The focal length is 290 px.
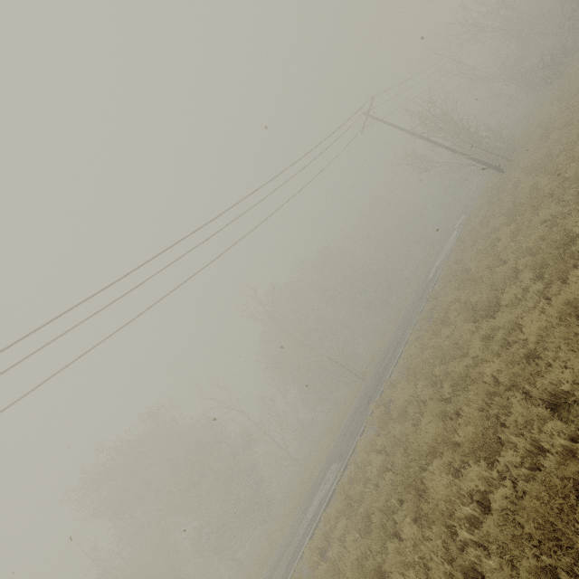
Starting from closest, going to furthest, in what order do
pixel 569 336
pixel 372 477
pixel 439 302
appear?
pixel 569 336 < pixel 372 477 < pixel 439 302

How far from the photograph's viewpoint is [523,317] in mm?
6965

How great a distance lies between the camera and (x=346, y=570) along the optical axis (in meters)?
7.39

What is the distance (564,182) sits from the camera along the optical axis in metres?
10.5

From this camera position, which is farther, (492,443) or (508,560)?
(492,443)

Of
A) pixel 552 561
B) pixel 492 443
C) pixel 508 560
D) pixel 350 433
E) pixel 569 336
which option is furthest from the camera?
pixel 350 433

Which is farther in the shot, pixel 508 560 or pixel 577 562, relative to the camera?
pixel 508 560

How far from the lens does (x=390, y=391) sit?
1428 cm

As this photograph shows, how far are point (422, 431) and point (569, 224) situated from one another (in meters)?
6.75

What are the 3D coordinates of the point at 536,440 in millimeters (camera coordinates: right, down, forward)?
(4052, 2476, 4758)

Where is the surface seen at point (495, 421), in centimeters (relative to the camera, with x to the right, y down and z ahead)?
(424, 271, 596)

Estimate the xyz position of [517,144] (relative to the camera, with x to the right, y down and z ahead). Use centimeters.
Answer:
(1865, -1186, 2364)

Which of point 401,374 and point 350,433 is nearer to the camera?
point 401,374

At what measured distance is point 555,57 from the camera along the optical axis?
2411cm

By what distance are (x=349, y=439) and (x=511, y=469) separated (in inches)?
541

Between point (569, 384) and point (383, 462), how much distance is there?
6.45 meters

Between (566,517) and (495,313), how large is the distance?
662 centimetres

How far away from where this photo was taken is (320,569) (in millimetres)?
9125

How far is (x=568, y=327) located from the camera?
5500mm

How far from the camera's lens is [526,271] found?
26.3 ft

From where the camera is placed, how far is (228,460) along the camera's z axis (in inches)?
1236
